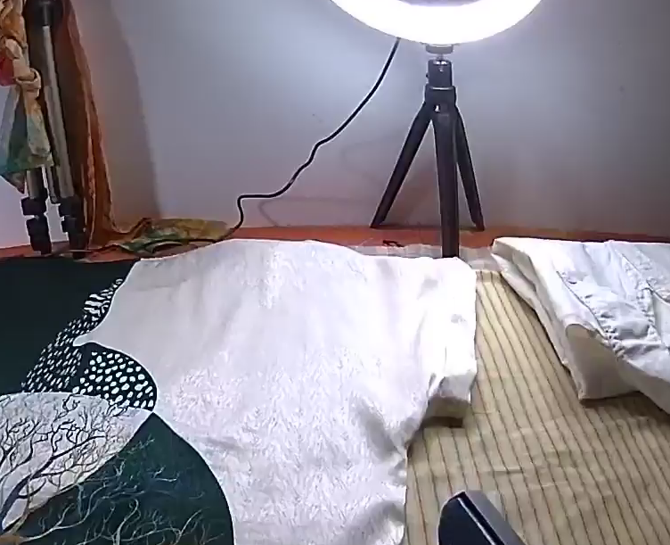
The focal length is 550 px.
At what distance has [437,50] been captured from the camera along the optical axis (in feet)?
1.757

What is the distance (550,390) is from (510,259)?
148mm

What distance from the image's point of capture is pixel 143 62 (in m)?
0.572

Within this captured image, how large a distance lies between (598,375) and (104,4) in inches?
23.49

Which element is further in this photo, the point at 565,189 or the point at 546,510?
the point at 565,189

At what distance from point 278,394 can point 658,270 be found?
0.349 meters

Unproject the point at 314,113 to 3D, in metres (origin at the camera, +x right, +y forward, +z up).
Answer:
(-0.017, 0.609, 0.180)

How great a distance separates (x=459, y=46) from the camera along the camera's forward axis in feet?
1.878

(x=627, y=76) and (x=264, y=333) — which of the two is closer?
(x=264, y=333)

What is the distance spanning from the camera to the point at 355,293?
17.41 inches

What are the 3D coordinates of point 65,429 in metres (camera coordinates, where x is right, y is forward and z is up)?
(-0.180, 0.329, -0.105)

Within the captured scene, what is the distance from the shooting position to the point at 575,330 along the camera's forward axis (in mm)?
377

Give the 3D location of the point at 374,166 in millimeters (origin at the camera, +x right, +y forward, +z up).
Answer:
(49, 637, 123)

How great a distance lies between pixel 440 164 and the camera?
0.554 meters

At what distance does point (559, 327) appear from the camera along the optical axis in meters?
0.402

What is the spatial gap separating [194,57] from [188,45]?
0.050 feet

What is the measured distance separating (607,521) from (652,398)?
4.66 inches

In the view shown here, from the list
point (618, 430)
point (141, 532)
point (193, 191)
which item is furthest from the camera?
point (193, 191)

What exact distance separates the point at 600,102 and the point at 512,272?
28.6cm

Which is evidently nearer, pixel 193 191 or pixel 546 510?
pixel 546 510

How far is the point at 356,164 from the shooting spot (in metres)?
0.637

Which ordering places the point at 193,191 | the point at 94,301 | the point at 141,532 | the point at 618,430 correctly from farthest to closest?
the point at 193,191 → the point at 94,301 → the point at 618,430 → the point at 141,532

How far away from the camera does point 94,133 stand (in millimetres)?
565
